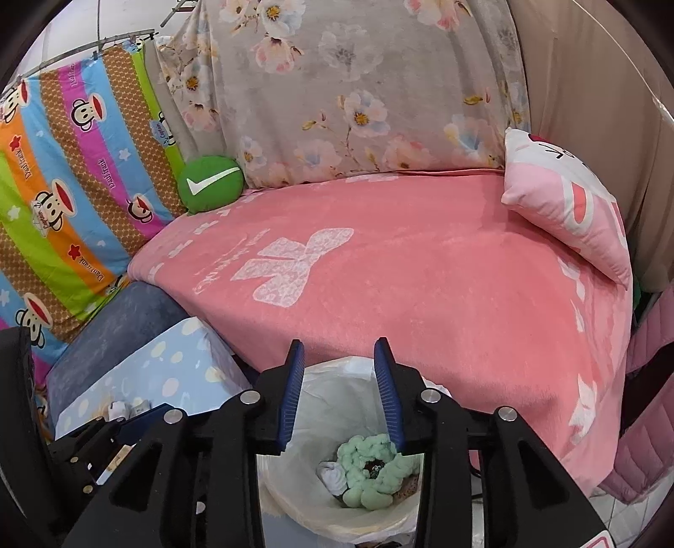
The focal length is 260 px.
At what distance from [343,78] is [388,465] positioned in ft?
3.345

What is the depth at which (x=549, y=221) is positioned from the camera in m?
0.376

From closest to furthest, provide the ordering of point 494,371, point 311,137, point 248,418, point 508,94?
point 248,418, point 494,371, point 508,94, point 311,137

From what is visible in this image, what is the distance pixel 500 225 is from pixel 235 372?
0.666 m

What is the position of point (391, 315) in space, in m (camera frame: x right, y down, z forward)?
(0.079, 0.048, 0.387)

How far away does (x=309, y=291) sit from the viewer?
18.77 inches

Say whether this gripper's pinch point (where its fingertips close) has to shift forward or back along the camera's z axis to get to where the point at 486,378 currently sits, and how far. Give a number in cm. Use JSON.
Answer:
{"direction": "forward", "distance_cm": 14.2}

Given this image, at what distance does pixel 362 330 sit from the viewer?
0.380 metres

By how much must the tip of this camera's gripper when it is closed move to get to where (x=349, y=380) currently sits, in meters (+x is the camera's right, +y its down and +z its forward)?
(0.015, 0.105, 0.234)

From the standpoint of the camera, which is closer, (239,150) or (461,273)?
(461,273)

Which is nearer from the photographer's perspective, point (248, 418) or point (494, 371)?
point (248, 418)

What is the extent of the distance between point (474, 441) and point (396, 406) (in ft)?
0.095

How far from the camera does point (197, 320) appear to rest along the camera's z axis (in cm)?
57.4

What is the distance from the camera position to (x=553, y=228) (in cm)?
38.3

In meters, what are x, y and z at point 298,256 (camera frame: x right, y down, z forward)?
(-0.091, -0.062, 0.585)

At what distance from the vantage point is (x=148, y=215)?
969 mm

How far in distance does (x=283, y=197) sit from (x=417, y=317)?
2.549 ft

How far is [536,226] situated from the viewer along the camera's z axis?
448 mm

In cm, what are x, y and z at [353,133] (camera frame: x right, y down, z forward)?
(5.0, -52.3, 80.6)

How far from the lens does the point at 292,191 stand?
1000mm

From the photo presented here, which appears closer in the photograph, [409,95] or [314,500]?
[314,500]

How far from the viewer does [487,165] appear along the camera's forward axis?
67.2 centimetres

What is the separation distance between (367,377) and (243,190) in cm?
119.3

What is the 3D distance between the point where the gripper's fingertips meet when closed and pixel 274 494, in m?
0.245

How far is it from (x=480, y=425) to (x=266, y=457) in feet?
0.998

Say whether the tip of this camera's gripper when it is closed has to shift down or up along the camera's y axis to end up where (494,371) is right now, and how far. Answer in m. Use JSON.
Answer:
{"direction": "down", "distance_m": 0.073}

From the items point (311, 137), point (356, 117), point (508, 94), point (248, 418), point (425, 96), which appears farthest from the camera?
point (311, 137)
